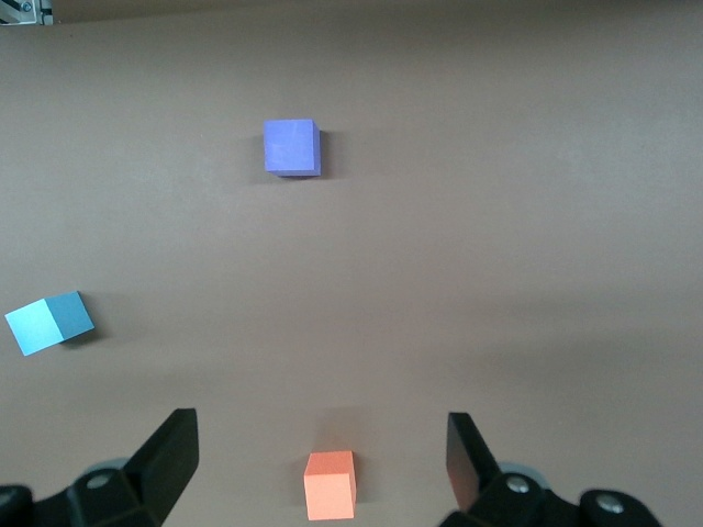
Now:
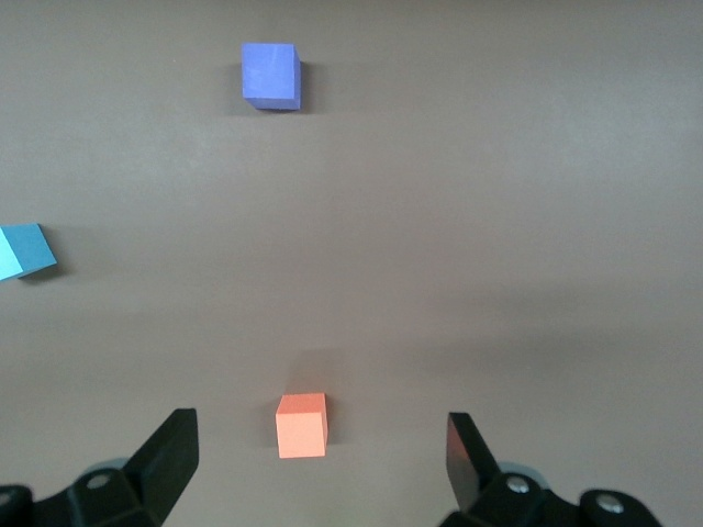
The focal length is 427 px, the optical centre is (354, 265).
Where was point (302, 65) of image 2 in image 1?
[321, 134]
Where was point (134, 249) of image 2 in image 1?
[166, 313]
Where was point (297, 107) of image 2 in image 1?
[317, 173]
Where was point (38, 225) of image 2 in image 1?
[78, 293]
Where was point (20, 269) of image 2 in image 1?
[60, 335]
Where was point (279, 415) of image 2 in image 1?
[307, 476]
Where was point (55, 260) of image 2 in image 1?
[93, 325]
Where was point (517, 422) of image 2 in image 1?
[552, 480]
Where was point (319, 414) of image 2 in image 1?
[347, 474]
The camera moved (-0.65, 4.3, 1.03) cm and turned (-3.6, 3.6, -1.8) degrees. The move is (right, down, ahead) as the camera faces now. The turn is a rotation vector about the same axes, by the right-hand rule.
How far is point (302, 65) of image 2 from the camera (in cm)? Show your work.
Same point in image 1: (321, 134)
Lens distortion: small
Without the rotation = (321, 134) rotated by (3.6, -3.6, 1.8) degrees = (298, 102)
Disparity in y = 102 - 65 = 37 px
Pixels from centre = 102 - 265 = -163 px
Depth = (focal length · move down - pixels from centre · move ahead) / disparity = (427 · 4.3 - (-163) · 1.03) / 37 = (1836.1 - (-167.89)) / 37 = 2003.99 / 37 = 54.2 cm
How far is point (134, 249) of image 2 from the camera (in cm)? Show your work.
Same point in image 1: (166, 313)
Lens distortion: small
Without the rotation = (166, 313) rotated by (3.6, -3.6, 1.8) degrees = (133, 281)
Disparity in y = 281 - 249 = 32 px
Pixels from centre = 281 - 265 = 16 px
Depth = (focal length · move down - pixels from centre · move ahead) / disparity = (427 · 4.3 - 16 · 1.03) / 32 = (1836.1 - 16.48) / 32 = 1819.62 / 32 = 56.9 cm
